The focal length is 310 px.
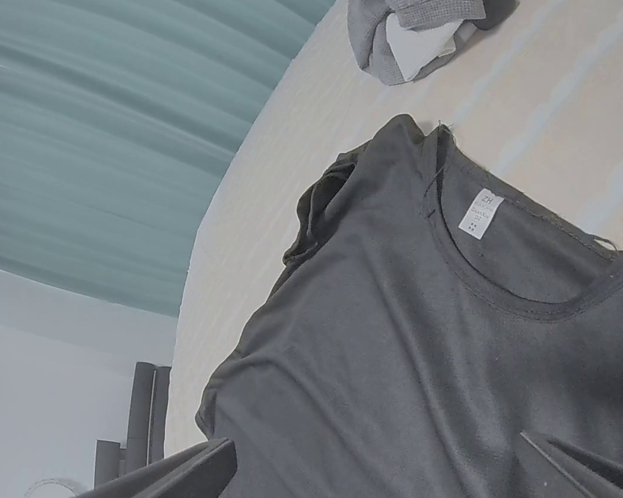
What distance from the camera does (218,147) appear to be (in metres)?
1.651

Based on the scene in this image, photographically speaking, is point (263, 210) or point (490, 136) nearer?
point (490, 136)

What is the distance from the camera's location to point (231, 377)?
0.470 metres

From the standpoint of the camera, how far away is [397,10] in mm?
250

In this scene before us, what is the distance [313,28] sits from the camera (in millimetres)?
1272

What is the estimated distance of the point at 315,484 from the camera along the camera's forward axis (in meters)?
0.225

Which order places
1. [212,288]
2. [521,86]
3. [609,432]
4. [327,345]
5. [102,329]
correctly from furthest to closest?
[102,329]
[212,288]
[327,345]
[521,86]
[609,432]

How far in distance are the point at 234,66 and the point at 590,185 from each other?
1.585 m

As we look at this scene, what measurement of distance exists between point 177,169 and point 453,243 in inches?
70.80

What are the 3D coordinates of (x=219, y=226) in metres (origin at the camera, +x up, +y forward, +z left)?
(0.080, 1.049, 0.314)

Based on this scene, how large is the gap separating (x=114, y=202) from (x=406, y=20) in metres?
2.020

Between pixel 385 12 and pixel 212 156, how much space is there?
152.3cm

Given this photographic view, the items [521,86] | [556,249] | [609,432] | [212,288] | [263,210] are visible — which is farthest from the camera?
[212,288]

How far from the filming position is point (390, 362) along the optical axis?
0.206m

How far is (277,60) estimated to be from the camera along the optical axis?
136.8 centimetres

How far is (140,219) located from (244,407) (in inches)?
72.98

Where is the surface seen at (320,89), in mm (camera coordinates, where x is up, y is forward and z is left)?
(330, 609, -9)

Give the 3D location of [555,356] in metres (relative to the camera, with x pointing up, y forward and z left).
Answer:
(-0.050, 0.112, -0.116)

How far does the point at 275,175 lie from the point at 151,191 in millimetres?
1454

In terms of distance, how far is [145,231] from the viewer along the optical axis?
197.4 centimetres

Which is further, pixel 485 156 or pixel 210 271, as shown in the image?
pixel 210 271

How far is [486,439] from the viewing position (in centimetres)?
12.5

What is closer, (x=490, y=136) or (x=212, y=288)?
(x=490, y=136)
